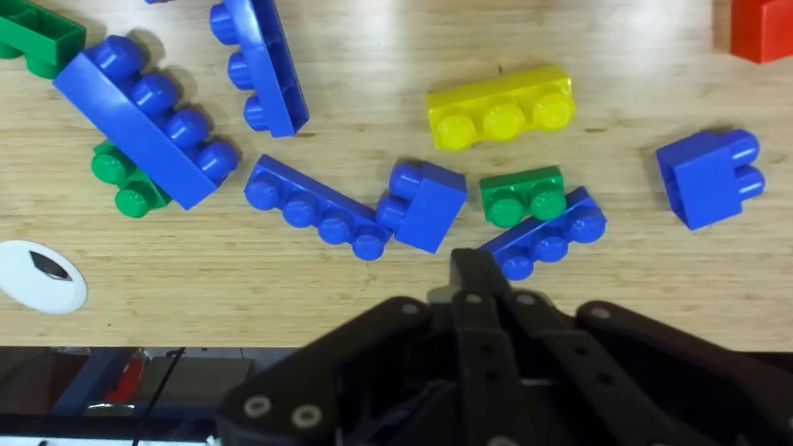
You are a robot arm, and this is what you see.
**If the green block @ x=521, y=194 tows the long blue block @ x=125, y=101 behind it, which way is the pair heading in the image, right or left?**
Right.

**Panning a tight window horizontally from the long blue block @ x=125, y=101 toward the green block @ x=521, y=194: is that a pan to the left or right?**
Right.

